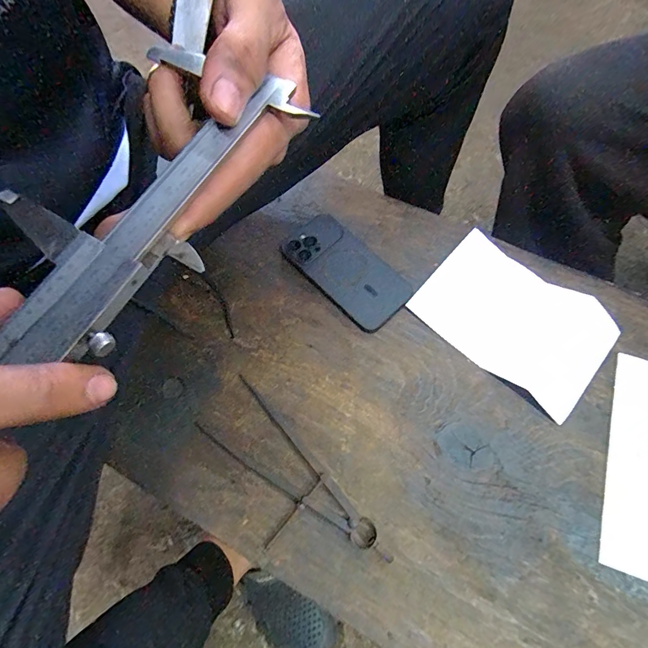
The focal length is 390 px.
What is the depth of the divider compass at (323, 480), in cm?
39.3
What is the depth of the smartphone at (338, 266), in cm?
48.3
